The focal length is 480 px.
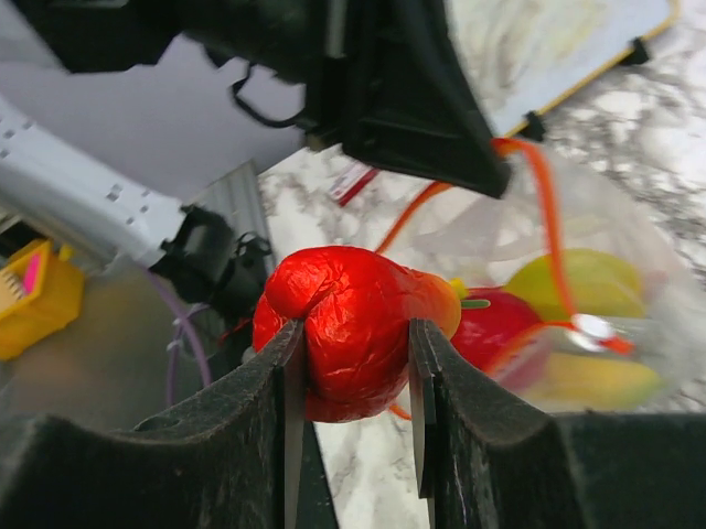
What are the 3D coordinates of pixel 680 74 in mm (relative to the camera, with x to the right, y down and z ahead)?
(363, -211, 504)

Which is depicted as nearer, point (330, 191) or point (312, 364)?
point (312, 364)

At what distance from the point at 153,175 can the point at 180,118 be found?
0.369 ft

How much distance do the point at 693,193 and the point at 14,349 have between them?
96.0 cm

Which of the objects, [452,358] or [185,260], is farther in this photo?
[185,260]

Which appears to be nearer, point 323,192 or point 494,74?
point 494,74

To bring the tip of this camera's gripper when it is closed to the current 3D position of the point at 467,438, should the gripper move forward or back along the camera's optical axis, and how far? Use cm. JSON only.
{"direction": "back", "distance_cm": 8.7}

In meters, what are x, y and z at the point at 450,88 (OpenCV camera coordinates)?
(0.044, -0.079, 0.213)

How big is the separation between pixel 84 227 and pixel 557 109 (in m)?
0.533

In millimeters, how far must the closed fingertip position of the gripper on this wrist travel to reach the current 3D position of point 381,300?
14

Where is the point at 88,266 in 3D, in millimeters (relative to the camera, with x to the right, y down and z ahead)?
(-458, 3, 857)

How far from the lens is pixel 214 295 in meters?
0.547

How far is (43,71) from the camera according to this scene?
0.636 metres

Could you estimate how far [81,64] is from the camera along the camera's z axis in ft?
0.946

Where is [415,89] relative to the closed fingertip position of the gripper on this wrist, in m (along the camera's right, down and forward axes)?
(0.026, -0.100, 0.070)

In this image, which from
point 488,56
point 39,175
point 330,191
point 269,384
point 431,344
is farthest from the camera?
point 330,191

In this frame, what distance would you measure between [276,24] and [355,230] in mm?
384

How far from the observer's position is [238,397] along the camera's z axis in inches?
3.36

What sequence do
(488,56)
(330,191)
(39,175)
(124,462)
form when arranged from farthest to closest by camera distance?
(330,191), (488,56), (39,175), (124,462)

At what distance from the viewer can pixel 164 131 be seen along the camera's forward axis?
2.414ft

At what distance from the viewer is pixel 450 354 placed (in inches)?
4.22

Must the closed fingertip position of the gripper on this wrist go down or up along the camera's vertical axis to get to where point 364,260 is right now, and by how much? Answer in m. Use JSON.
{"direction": "up", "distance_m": 0.021}

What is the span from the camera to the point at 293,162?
2.458ft

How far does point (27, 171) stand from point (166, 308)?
293mm

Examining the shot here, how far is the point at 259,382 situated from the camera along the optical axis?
93mm

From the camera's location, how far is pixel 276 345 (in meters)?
0.117

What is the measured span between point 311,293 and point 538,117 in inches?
18.45
